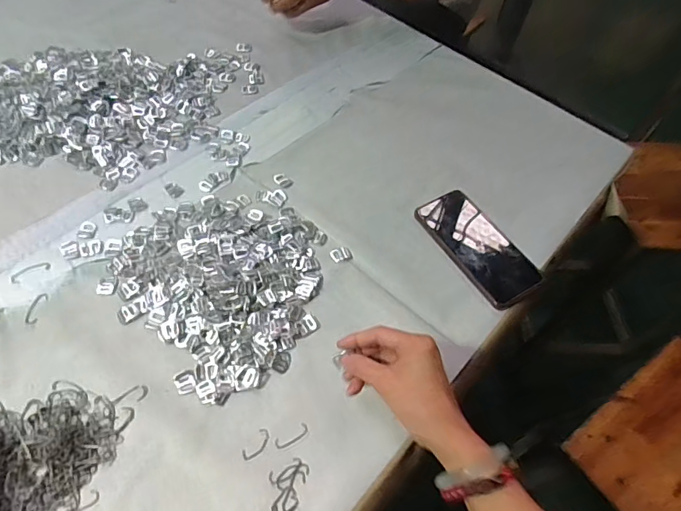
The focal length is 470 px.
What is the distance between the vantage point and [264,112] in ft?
2.307

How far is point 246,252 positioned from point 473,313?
27.4cm

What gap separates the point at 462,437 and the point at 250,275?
27.8 cm

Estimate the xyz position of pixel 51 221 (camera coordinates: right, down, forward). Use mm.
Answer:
(-355, -42, 575)

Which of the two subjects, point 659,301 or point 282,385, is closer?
point 282,385

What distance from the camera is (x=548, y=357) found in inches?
49.95

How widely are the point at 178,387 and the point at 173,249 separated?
0.167m

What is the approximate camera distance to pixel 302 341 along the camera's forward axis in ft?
1.649

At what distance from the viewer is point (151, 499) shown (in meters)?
0.413

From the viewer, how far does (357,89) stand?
0.744 metres

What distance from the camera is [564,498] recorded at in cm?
116.7

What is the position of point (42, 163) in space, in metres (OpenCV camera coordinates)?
(-0.396, -0.123, 0.621)

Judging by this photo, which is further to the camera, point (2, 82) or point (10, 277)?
point (2, 82)

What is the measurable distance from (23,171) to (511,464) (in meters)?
0.661

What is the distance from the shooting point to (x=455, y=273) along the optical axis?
0.567 m

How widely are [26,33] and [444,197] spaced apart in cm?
74.0

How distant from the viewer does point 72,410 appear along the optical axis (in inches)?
17.60

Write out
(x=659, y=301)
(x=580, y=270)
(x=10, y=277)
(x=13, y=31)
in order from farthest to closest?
(x=580, y=270) > (x=659, y=301) > (x=13, y=31) > (x=10, y=277)

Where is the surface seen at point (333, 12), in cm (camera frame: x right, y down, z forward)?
(-1.3, -44.6, 85.7)

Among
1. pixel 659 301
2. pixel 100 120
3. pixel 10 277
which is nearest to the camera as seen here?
pixel 10 277

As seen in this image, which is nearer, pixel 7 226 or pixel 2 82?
pixel 7 226

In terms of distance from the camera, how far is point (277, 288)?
0.525 metres

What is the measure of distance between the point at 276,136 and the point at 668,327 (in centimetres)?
108.2
